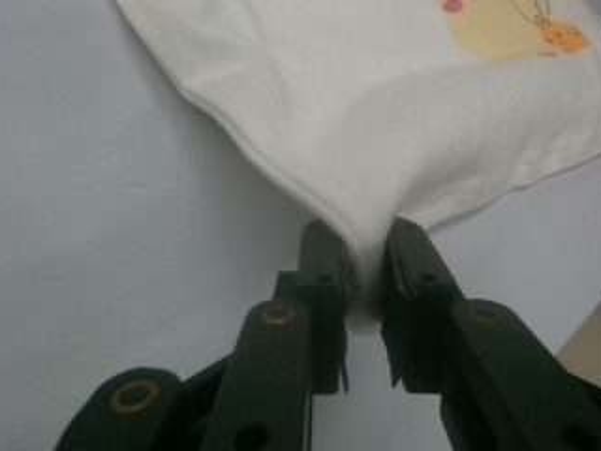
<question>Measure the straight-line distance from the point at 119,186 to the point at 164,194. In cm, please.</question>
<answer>1.4</answer>
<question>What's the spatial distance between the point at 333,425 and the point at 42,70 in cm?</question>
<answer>14.9</answer>
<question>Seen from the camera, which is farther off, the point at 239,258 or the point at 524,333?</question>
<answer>point at 239,258</answer>
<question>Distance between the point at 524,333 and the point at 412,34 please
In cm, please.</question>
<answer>17.0</answer>
